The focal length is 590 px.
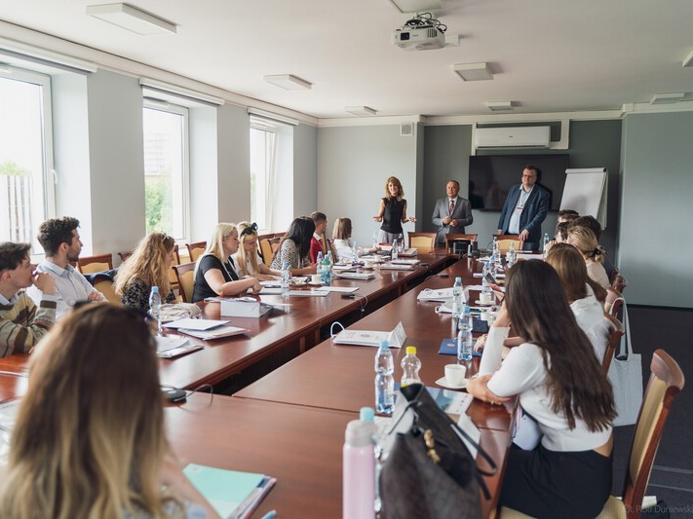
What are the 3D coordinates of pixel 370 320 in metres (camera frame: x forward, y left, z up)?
(3.20, -0.13, -0.34)

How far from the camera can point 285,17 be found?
4.15m

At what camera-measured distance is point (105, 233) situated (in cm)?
550

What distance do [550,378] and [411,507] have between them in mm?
900

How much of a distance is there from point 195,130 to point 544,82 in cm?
414

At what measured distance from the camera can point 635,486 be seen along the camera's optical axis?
5.72 feet

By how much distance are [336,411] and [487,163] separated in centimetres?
802

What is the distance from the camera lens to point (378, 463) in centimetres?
139

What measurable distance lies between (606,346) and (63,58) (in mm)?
4643

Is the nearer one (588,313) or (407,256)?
(588,313)

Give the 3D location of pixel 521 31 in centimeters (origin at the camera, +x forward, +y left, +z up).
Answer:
(451, -135, 175)

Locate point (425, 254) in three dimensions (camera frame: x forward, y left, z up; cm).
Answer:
(708, -95, 6)

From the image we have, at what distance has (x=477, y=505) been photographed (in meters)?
1.02

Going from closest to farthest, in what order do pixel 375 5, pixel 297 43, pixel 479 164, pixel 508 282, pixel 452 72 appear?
pixel 508 282 → pixel 375 5 → pixel 297 43 → pixel 452 72 → pixel 479 164

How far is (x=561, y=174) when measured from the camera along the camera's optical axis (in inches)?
348

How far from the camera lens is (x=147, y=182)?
21.6ft

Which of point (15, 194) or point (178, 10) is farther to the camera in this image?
point (15, 194)

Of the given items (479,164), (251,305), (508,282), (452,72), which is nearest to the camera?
(508,282)

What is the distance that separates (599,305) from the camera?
2559 millimetres

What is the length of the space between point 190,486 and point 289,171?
825 cm

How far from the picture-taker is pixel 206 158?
23.6 ft

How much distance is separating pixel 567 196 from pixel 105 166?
21.0 ft

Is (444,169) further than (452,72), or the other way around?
(444,169)
